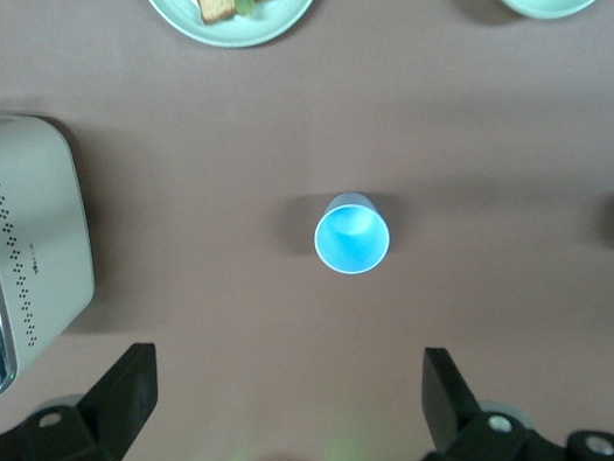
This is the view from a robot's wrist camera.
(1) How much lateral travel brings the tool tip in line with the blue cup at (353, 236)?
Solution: right by 5.1 centimetres
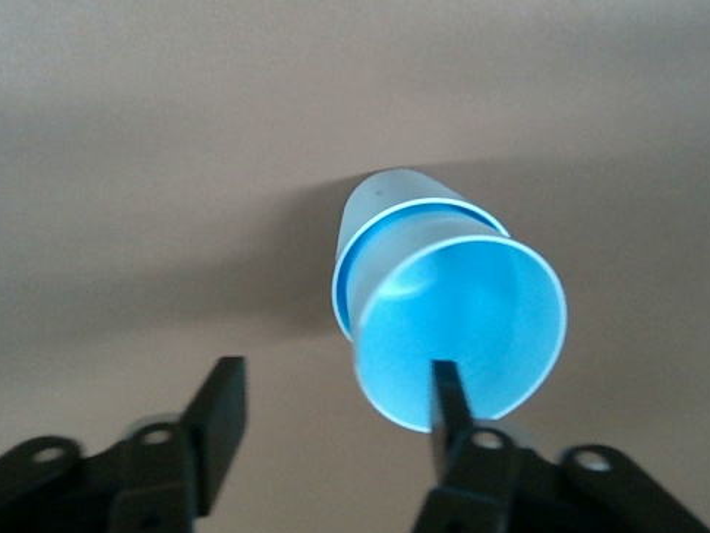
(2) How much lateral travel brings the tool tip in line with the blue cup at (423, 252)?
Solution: right by 2.7 centimetres
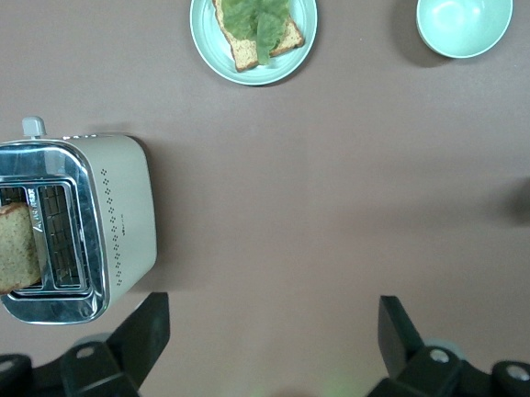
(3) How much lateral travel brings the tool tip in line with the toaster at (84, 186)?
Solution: left by 25.8 centimetres
